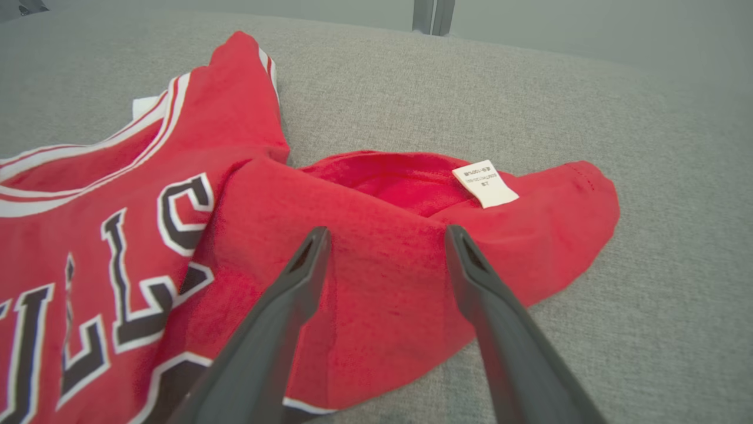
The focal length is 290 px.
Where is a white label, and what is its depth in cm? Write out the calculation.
Pixel: (477, 175)
Edges: (469, 165), (501, 204)
Size in the image = √((501 - 469)² + (204 - 165)²) = 50 px
Real size ≈ 2.9 cm
Distance = focal length × real size / size in the image = 290 × 2.9 / 50 = 16.8 cm
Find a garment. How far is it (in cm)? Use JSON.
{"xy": [173, 209], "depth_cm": 10.9}
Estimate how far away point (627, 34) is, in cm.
48.7
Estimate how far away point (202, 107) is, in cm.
18.2
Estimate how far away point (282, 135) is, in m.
0.173
